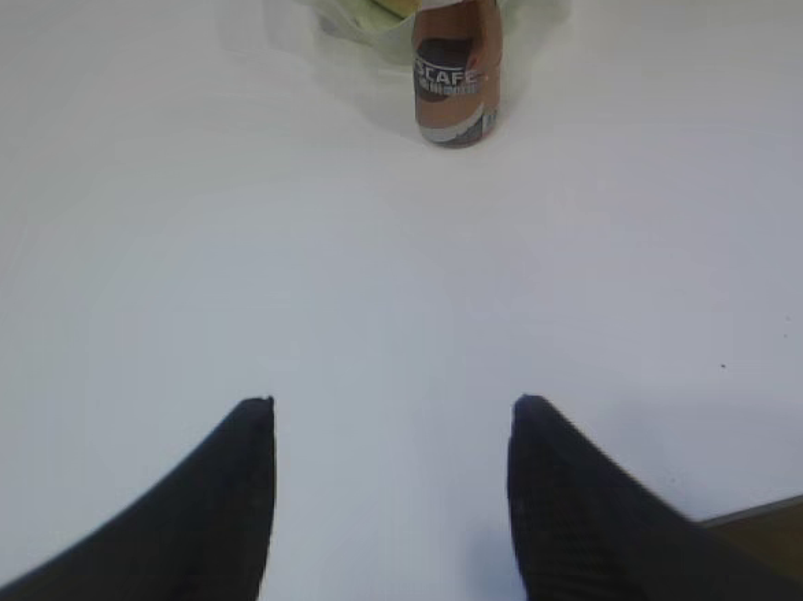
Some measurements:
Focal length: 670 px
Input: How much must you move, and which ways, to put your fingers on the bottle at (458,29)? Answer in a sentence.
Output: That's 0.042 metres to the right, 0.061 metres up and 0.321 metres forward.
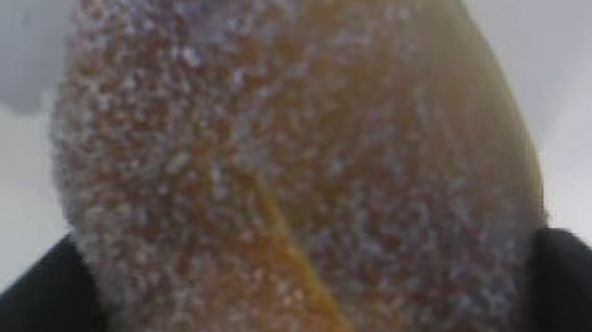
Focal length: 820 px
Input: How much must you move, and which ways, to put your fingers on the bread at (297,170)? Answer in a sentence.
Output: That's 0.003 metres to the left, 0.034 metres up and 0.027 metres back.
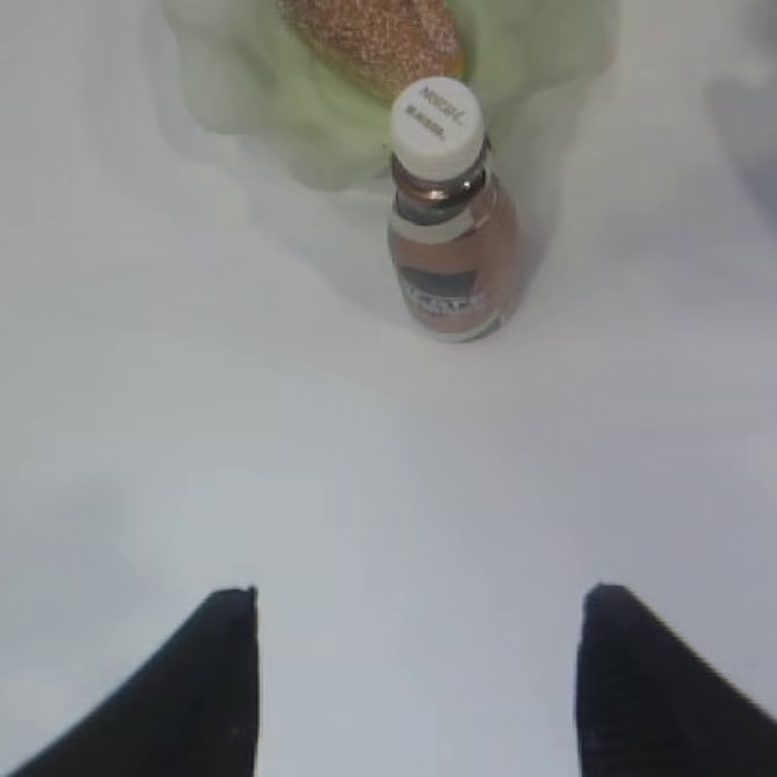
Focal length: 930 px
Input: How much must you move, and which ways, to put your fingers on the bottle at (455,230)? Answer in a sentence.
Output: That's 0.017 metres to the right, 0.009 metres up and 0.258 metres forward.
